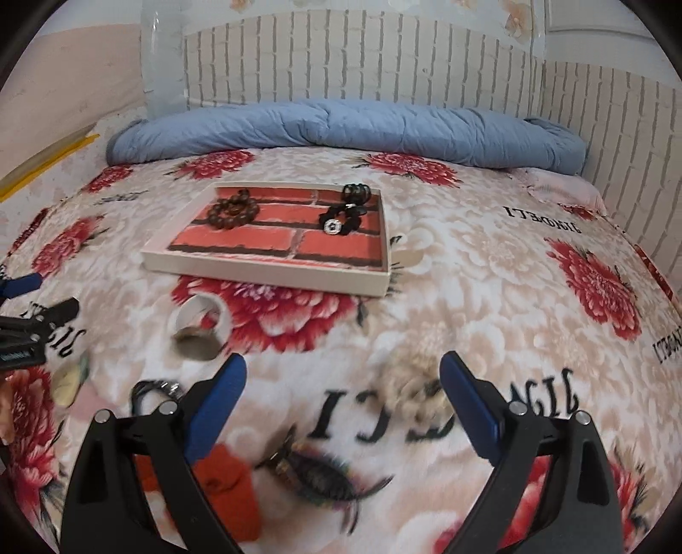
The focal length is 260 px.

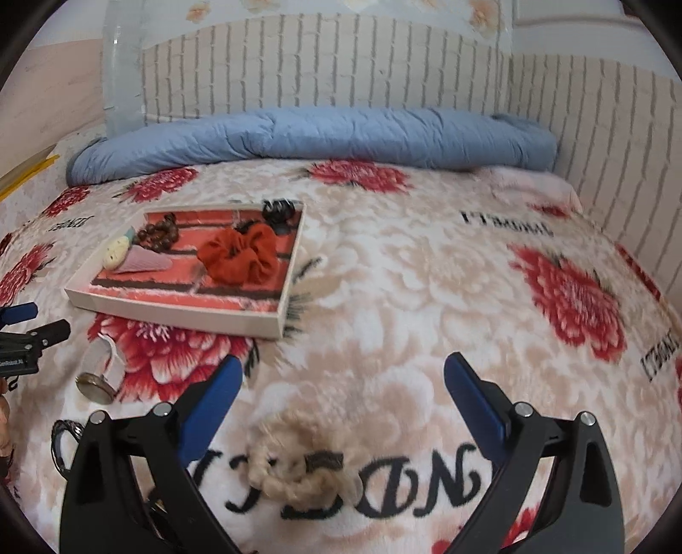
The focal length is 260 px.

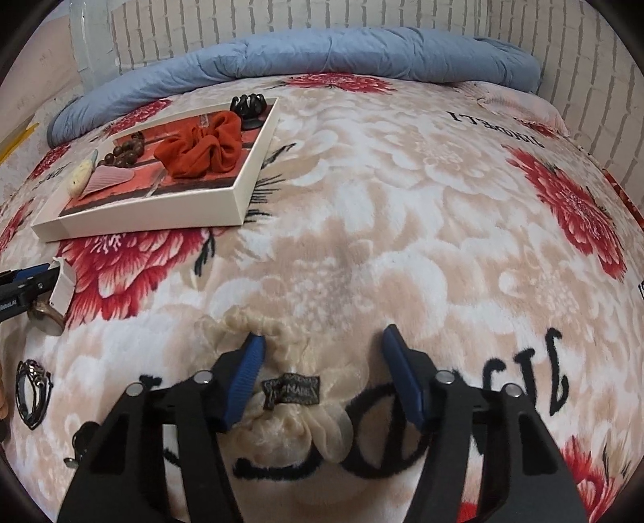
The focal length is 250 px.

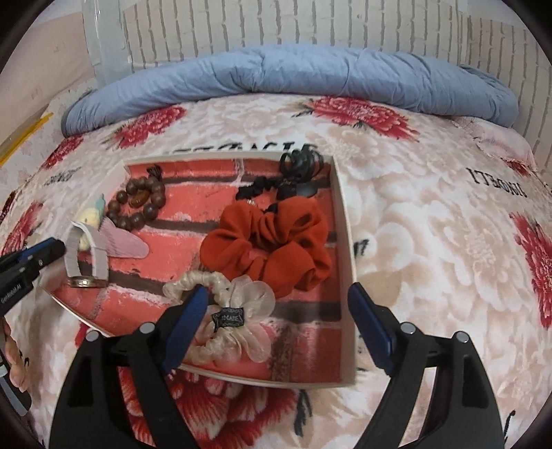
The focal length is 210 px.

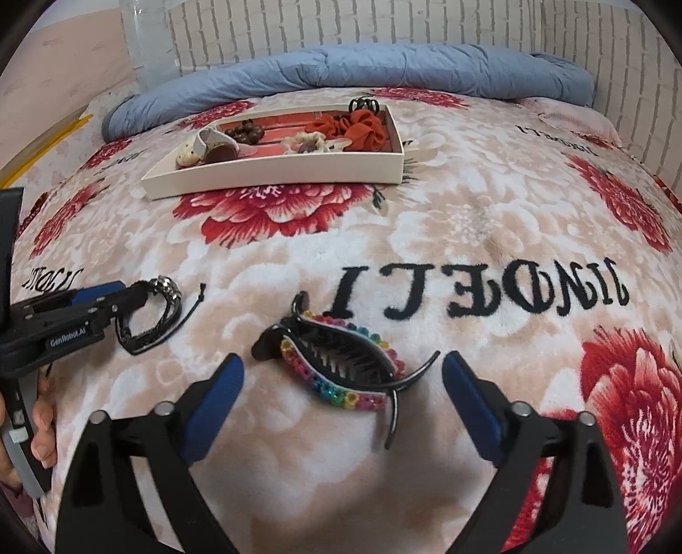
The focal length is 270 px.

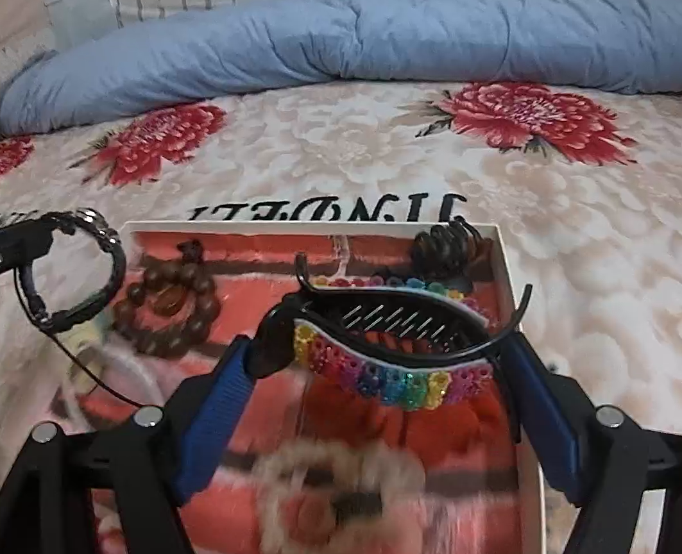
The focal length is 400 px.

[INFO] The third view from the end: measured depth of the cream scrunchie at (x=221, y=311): 13.9 cm
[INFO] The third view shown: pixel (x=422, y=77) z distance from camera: 54.3 cm
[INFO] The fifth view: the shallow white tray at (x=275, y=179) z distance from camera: 26.7 cm
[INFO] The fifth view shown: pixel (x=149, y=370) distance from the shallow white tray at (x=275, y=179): 22.0 cm
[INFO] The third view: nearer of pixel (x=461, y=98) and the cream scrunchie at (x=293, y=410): the cream scrunchie at (x=293, y=410)
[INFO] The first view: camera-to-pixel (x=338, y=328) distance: 26.4 cm
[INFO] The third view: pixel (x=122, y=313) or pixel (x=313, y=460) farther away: pixel (x=122, y=313)
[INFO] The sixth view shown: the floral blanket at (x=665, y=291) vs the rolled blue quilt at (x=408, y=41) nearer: the floral blanket
